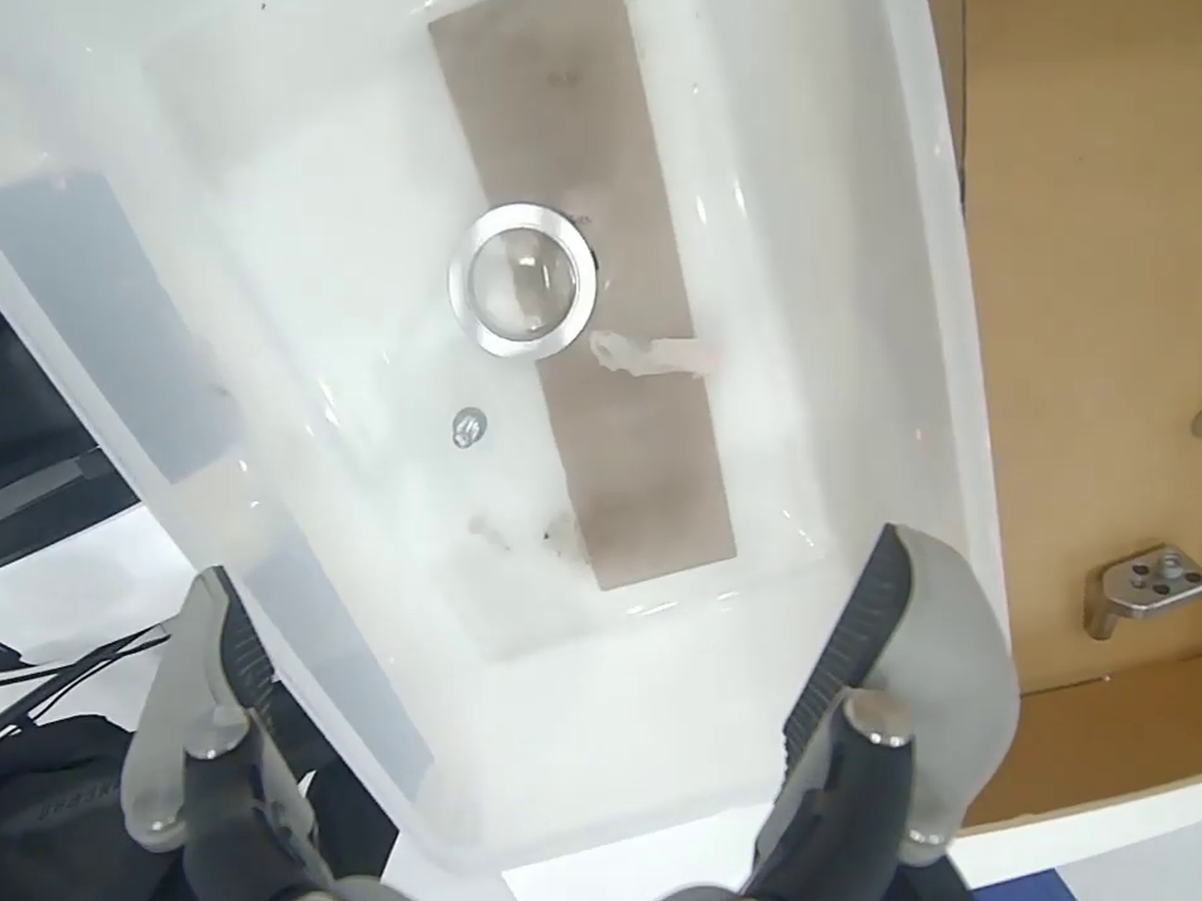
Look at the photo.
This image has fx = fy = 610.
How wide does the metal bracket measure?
~2.8 cm
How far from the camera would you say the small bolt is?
~23.9 cm
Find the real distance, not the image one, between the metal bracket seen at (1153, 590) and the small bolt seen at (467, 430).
~30.0 cm
